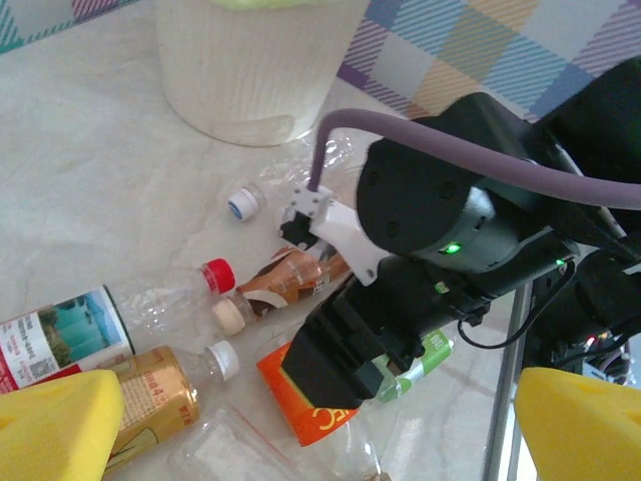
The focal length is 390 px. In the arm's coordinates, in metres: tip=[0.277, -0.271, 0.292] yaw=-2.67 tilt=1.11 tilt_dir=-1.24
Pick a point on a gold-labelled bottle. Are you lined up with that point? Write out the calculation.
Gold-labelled bottle: at (150, 395)
Where the gripper would land if lowered straight down: below the image
Error right in the image ≈ -0.059 m
Error up in the image ≈ 0.048 m
Image right, in the arm's axes = (cos(yaw), sin(yaw)) = (cos(-2.67), sin(-2.67)) = (-0.891, -0.454)
Image up, in the arm's axes = (-sin(yaw), cos(yaw)) = (0.454, -0.891)
Move = error right × image right + error up × image up = -0.059 × (-0.891, -0.454) + 0.048 × (0.454, -0.891) = (0.074, -0.016) m
Target = tip + move = (0.277, -0.271) + (0.074, -0.016) = (0.351, -0.287) m
Length of the move = √(0.074² + (-0.016)²) = 0.076 m
Lined up (within 0.02 m)? 0.076 ≥ 0.02, so no
